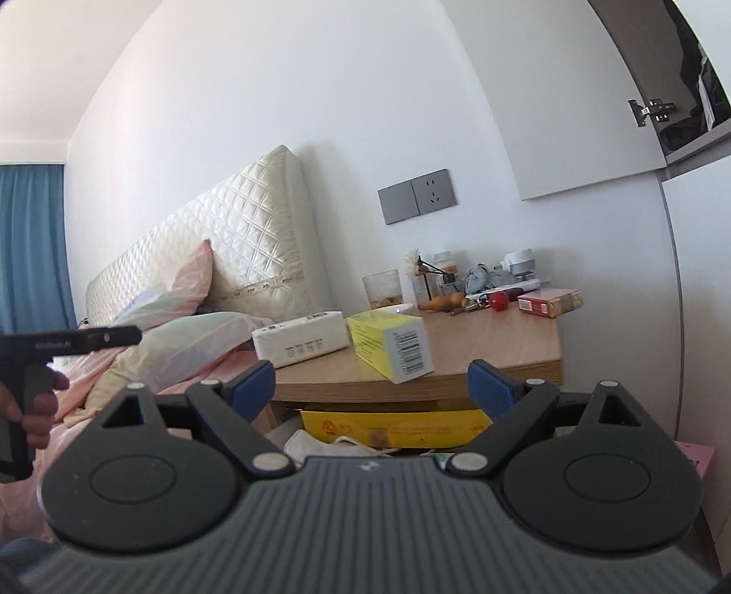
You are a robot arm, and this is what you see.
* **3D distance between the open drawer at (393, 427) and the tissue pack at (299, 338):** 189 millimeters
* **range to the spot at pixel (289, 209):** 795 millimeters
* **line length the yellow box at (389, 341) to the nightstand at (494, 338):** 135 millimeters
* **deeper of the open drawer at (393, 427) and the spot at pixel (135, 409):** The open drawer at (393, 427)
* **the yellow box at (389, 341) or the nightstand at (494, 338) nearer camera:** The yellow box
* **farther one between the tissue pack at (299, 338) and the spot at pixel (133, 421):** The tissue pack at (299, 338)
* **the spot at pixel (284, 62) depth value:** 852 millimeters
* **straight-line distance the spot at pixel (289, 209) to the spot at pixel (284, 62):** 500 millimeters
